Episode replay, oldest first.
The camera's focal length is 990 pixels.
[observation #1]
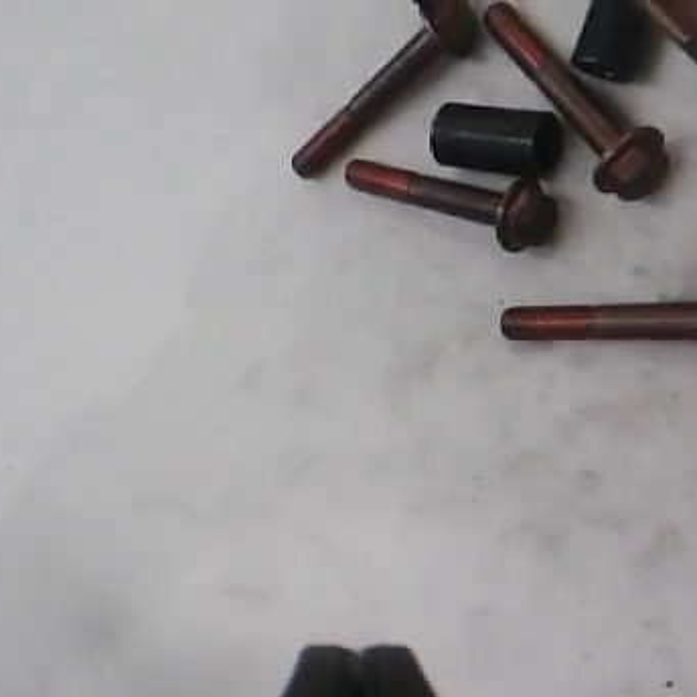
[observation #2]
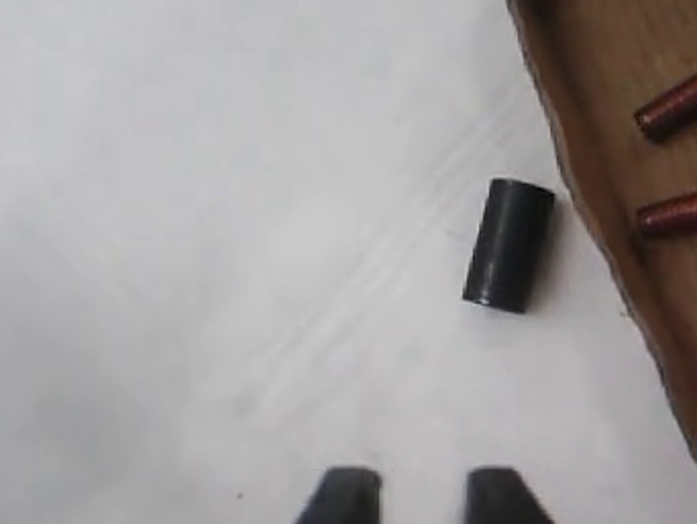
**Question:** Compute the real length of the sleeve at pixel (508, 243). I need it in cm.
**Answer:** approx. 3.5 cm

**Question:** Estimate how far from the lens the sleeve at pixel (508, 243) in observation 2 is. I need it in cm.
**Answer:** approx. 26.0 cm

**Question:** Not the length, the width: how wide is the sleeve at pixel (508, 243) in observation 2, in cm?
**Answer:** approx. 1.9 cm

